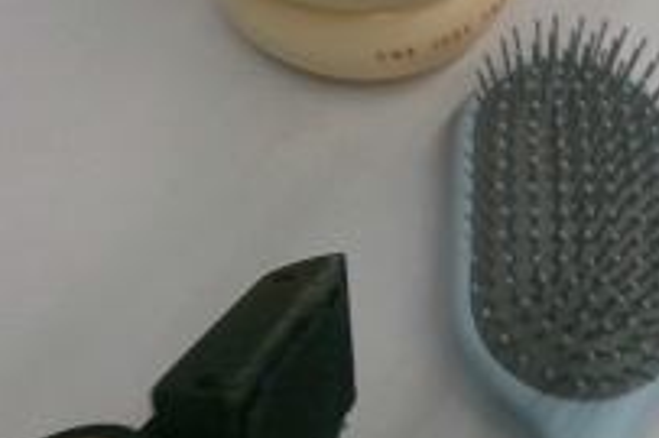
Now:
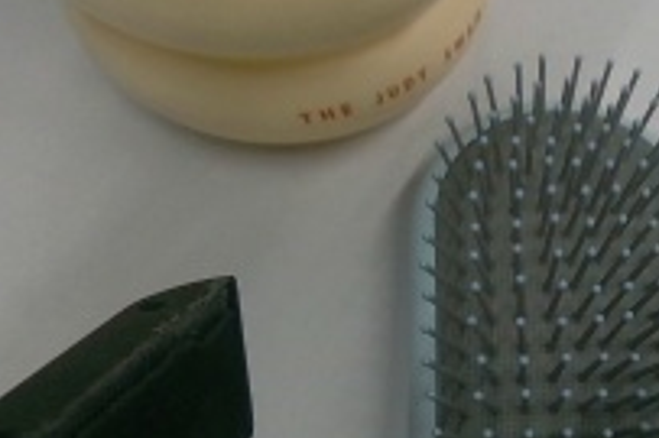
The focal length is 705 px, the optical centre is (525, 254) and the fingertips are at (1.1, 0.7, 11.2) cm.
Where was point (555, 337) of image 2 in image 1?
[559, 222]
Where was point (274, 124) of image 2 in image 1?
[356, 62]
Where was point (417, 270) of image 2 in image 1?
[458, 177]
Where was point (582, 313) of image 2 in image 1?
[579, 208]
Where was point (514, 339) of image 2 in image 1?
[528, 225]
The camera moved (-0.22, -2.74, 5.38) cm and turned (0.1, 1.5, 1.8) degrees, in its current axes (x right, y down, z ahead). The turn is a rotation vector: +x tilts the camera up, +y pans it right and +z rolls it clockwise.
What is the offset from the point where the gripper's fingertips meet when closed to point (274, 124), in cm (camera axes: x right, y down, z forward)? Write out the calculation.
Same point in image 1: (356, 62)
Lens distortion: small
Corrected for the turn = (356, 62) rotated by (-0.1, -1.5, -1.8) degrees = (330, 68)
Disparity in x = 330 − 274 = 56 px
Pixels from centre = 330 − 525 = -195 px
Depth = (focal length × move right − pixels from centre × move ahead) / disparity = (705 × (-0.22) − (-195) × 5.38) / 56 = (-155.1 − (-1049.1)) / 56 = 894 / 56 = 16.0 cm
Right of the camera = (x − centre x) × depth / focal length = (274 − 525) × 16.0 / 705 = -5.7 cm
Down from the camera = (y − centre y) × depth / focal length = (124 − 254) × 16.0 / 705 = -3.0 cm
From the fingertips = (right, down, depth) − fingertips = (-5.7, -3.0, 16.0) − (1.1, 0.7, 11.2) = (-6.8, -3.7, 4.8) cm
If I closed now, would that point be between the fingertips? no
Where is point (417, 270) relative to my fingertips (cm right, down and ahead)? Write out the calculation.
Same point in image 1: (458, 177)
Lens distortion: small
Corrected for the turn = (458, 177) rotated by (-0.1, -1.5, -1.8) degrees = (437, 180)
Disparity in y = 180 − 270 = -90 px
Pixels from centre = 180 − 254 = -74 px
Depth = (focal length × move down − pixels from centre × move ahead) / disparity = (705 × (-2.74) − (-74) × 5.38) / (-90) = (-1931.7 − (-398.12)) / (-90) = -1533.58 / (-90) = 17.0 cm
Right of the camera = (x − centre x) × depth / focal length = (417 − 525) × 17.0 / 705 = -2.6 cm
Down from the camera = (y − centre y) × depth / focal length = (270 − 254) × 17.0 / 705 = 0.4 cm
From the fingertips = (right, down, depth) − fingertips = (-2.6, 0.4, 17.0) − (1.1, 0.7, 11.2) = (-3.7, -0.3, 5.8) cm
If I closed now, would that point be between the fingertips? no
